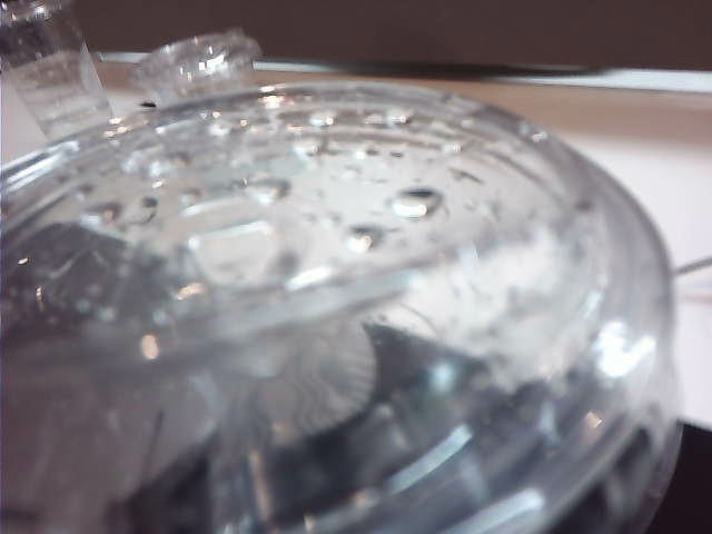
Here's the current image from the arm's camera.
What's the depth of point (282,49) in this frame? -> About 24.8 in.
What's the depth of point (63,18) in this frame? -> About 18.8 in.
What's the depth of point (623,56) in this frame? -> About 16.8 in.
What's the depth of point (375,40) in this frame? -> About 21.5 in.
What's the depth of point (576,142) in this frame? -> About 15.6 in.
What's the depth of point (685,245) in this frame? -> About 11.2 in.
